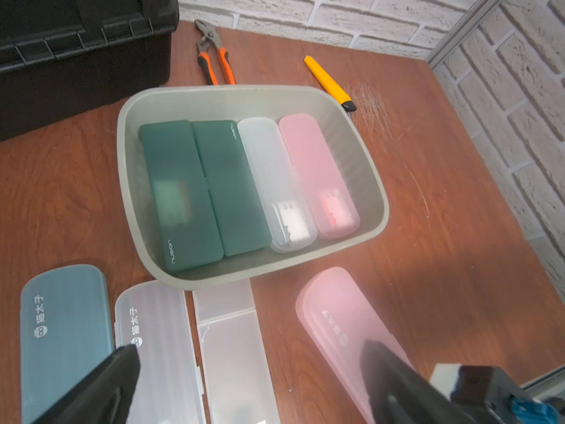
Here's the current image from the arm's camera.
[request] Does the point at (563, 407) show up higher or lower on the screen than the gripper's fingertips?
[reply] The point at (563, 407) is lower in the image.
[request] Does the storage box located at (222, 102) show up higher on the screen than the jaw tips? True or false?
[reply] True.
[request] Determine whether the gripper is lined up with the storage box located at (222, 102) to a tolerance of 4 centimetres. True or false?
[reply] false
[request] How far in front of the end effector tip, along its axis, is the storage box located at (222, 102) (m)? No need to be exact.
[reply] Looks like 0.34 metres.
